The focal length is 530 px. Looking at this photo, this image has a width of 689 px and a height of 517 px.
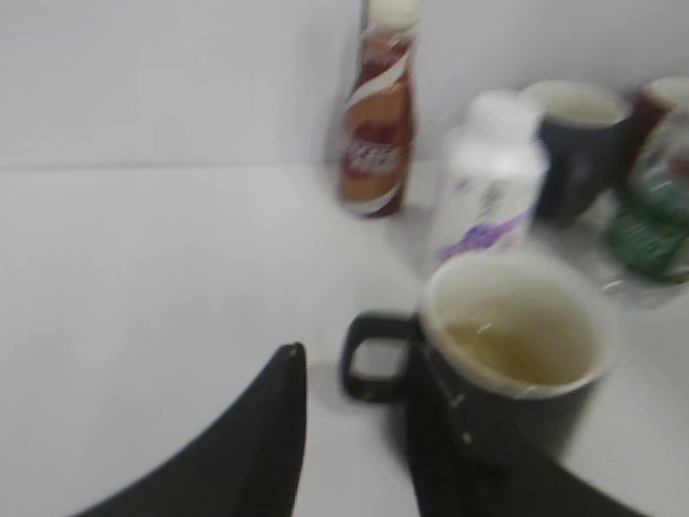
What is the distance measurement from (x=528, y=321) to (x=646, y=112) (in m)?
0.28

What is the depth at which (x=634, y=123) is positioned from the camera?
1.493 ft

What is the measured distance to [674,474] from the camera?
0.27 metres

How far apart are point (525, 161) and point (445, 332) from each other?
13.6 centimetres

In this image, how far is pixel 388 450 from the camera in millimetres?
266

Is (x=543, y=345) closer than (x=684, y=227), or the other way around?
(x=543, y=345)

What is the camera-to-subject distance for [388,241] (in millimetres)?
399

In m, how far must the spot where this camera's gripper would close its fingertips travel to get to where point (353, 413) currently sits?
0.17

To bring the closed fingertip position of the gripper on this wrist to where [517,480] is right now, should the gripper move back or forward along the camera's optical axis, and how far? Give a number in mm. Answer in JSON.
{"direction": "back", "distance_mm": 52}

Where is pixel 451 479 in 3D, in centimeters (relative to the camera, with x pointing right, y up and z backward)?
(1.6, -3.5, -7.8)

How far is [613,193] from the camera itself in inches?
18.31

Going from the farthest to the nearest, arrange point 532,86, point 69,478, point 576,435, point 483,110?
point 532,86
point 483,110
point 576,435
point 69,478

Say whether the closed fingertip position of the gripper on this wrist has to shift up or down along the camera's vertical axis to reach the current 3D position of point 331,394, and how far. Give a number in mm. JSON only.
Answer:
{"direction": "down", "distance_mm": 52}

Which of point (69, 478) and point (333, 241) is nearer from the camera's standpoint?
point (69, 478)

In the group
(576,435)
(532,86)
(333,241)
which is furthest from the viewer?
(532,86)

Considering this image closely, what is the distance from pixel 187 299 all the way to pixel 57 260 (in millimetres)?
99

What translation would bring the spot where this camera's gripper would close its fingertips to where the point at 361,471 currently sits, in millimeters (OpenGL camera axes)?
(6, -79, -136)

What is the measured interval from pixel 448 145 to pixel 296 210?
144 mm

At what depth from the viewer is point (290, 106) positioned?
1.488ft

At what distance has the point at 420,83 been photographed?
46.2 centimetres

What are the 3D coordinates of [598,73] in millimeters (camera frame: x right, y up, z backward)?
(229, 151, -483)

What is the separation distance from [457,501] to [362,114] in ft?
1.08

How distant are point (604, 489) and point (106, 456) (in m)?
0.24

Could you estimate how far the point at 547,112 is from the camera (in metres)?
0.43

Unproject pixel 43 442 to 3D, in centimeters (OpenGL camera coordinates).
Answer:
(-14.6, -9.7, -25.9)

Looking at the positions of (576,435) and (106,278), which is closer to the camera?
(576,435)

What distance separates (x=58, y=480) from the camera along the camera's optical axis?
245mm
